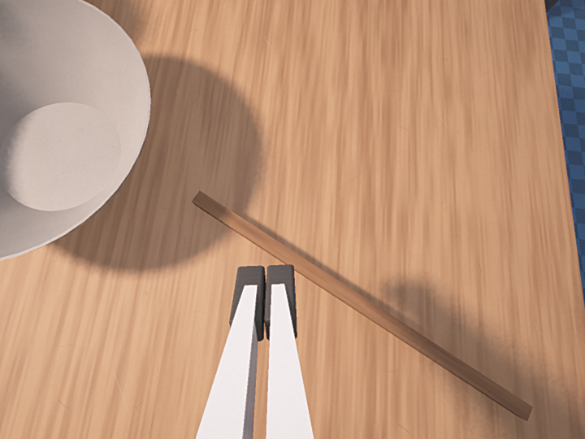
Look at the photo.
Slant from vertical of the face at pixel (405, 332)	90°
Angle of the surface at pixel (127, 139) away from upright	42°
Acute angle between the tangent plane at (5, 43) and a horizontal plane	53°
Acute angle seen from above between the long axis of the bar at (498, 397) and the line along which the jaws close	35°
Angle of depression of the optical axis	77°
